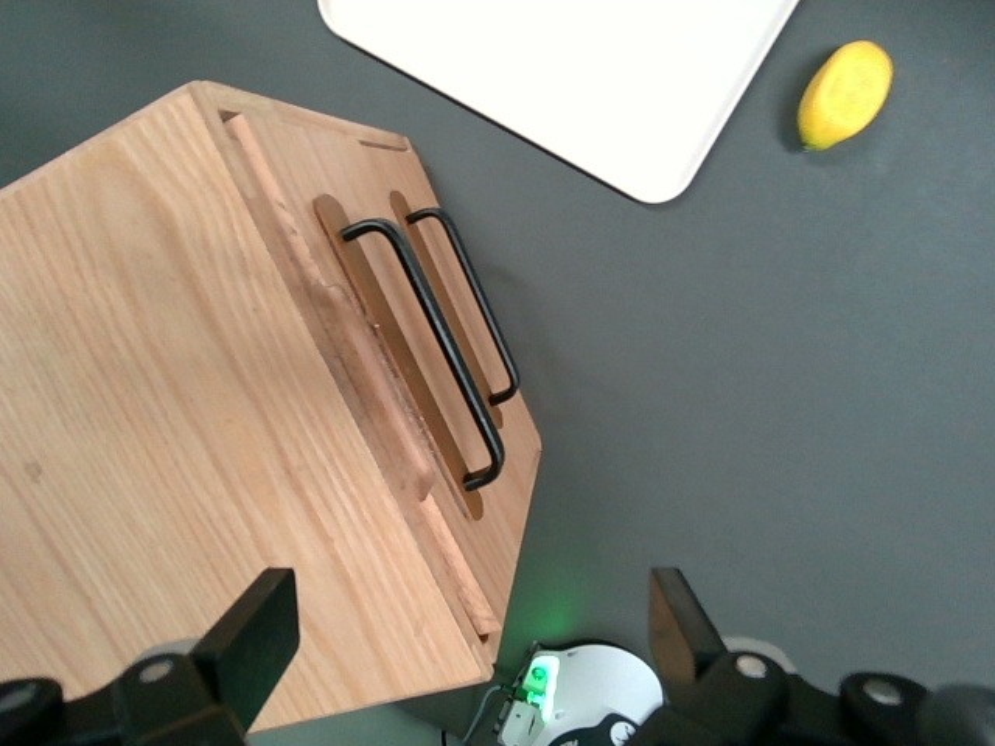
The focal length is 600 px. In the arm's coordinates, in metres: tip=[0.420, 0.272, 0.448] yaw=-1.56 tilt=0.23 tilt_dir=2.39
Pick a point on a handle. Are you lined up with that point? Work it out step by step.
Handle: pixel (474, 481)
Where the gripper would land: (572, 290)
Gap right in the picture ~ -0.041 m
Gap up in the picture ~ -0.070 m
Picture right, in the arm's axes = (cos(yaw), sin(yaw)) = (cos(-1.56), sin(-1.56)) = (0.011, -1.000)
Picture up, in the arm's axes = (-sin(yaw), cos(yaw)) = (1.000, 0.011)
Move = gap right * picture right + gap up * picture up = -0.041 * (0.011, -1.000) + (-0.070) * (1.000, 0.011) = (-0.070, 0.040) m
New position = tip + move = (0.420, 0.272) + (-0.070, 0.040) = (0.350, 0.312) m
Length of the move = sqrt((-0.070)**2 + 0.040**2) = 0.081 m
Lined up (within 0.02 m)? 0.081 >= 0.02, so no
